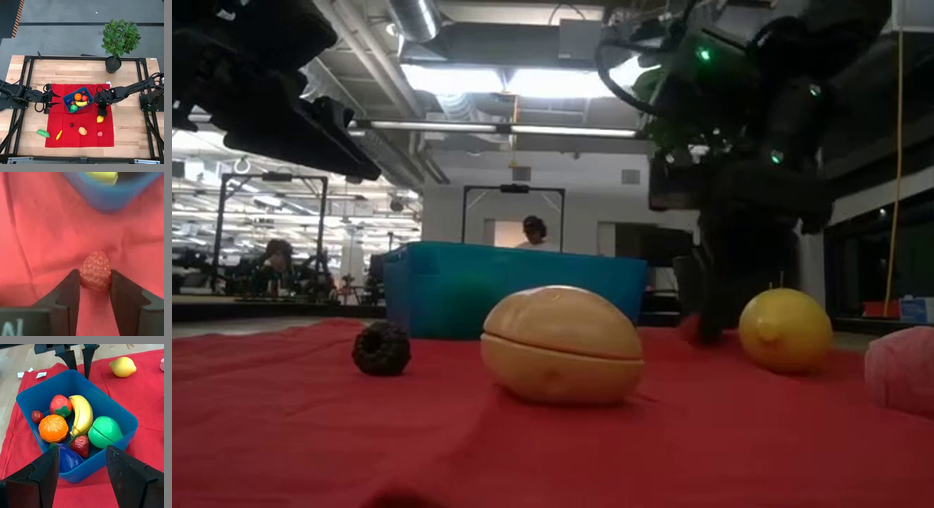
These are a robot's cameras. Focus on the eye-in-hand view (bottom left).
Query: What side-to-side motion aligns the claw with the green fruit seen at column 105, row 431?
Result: Maybe 3.9 cm to the right.
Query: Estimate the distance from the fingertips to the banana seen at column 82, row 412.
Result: That's about 15.8 cm.
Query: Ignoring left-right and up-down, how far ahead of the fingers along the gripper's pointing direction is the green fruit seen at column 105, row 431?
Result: 10.0 cm from the fingertips.
